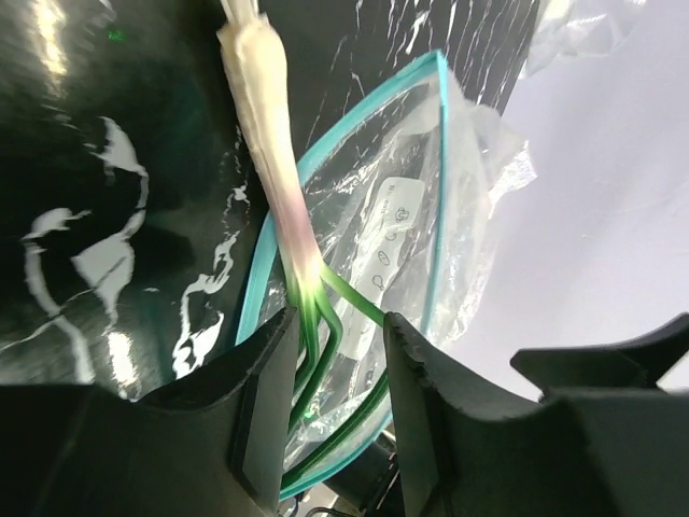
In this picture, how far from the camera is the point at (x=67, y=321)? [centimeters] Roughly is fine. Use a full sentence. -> From the viewpoint of this photo, the point at (x=67, y=321) is 10cm away.
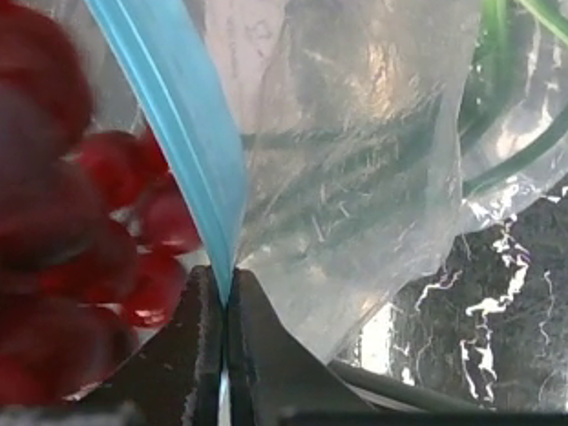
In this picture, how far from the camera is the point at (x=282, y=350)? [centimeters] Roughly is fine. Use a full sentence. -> From the viewpoint of this photo, the point at (x=282, y=350) is 10cm away.
